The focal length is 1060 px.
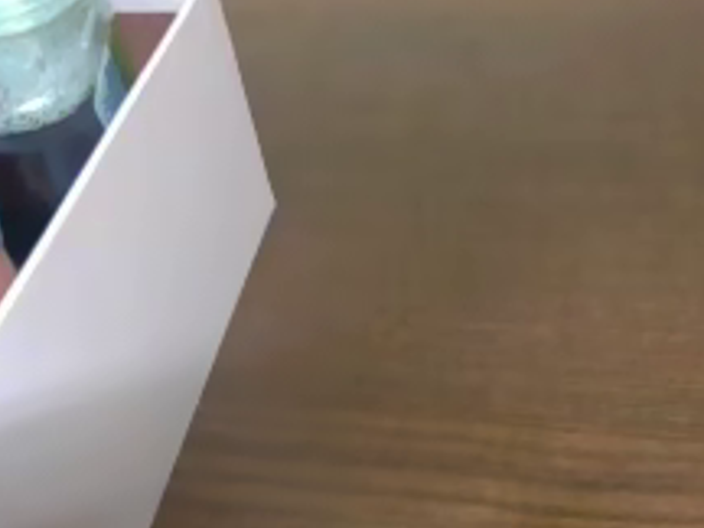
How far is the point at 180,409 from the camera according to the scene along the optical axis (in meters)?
0.32

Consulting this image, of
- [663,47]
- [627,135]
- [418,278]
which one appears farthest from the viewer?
[663,47]

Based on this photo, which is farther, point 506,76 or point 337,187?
point 506,76

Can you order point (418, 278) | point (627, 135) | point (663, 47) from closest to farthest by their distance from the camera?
1. point (418, 278)
2. point (627, 135)
3. point (663, 47)

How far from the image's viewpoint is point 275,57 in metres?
0.48

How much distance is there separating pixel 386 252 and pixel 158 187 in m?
0.10

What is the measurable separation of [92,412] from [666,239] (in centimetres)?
19.1

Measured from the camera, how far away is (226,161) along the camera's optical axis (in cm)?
34.8

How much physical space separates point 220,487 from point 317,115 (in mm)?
182

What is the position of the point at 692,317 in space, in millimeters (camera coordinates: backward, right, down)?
(-319, 107, 17)

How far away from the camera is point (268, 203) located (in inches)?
15.36

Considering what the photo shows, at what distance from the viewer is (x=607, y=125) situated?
40.1cm

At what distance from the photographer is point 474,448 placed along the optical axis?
0.974 ft

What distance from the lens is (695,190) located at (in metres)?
0.36

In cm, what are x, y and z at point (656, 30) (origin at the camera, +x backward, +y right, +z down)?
(-44.8, 13.3, -10.2)

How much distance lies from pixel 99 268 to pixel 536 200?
167 millimetres

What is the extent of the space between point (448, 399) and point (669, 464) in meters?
0.07

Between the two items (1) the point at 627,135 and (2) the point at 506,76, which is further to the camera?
(2) the point at 506,76

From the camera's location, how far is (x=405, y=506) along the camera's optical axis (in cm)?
28.7

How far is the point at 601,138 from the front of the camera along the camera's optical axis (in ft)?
1.30

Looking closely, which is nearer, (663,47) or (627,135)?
(627,135)

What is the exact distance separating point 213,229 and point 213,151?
0.078ft

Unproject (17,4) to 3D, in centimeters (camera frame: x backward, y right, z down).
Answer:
(-27.4, -7.9, -6.3)
